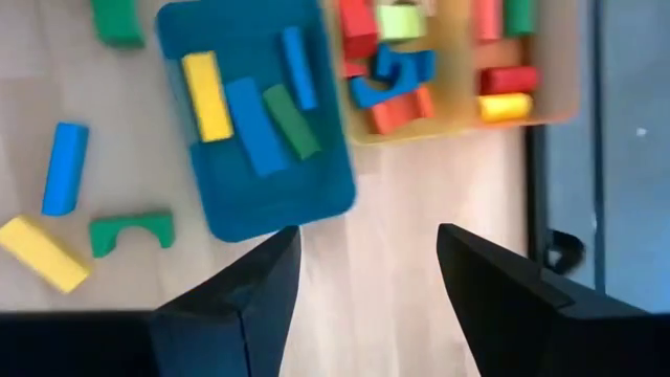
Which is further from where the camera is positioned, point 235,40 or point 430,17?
point 430,17

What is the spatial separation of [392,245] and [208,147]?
8.69 inches

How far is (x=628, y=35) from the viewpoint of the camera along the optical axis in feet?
5.09

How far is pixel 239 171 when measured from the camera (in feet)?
1.09

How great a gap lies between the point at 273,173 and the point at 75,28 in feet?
0.67

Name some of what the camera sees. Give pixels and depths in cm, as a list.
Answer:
- yellow tray (544, 105): 38.3 cm

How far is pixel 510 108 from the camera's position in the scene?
0.38 meters

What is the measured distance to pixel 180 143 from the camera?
0.31 meters

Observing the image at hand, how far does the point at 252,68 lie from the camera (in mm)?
324

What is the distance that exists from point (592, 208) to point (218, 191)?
1.83 meters

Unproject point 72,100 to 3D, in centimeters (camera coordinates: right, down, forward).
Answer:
(-22.2, -7.5, 28.7)

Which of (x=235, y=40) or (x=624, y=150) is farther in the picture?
(x=624, y=150)

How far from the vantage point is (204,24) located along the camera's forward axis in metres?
0.28

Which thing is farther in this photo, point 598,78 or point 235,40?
point 598,78

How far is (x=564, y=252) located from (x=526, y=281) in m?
0.45

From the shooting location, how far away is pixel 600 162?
1.57 meters

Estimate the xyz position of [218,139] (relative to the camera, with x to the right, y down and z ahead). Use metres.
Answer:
(-0.107, -0.045, 0.314)

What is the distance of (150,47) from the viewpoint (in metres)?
0.30
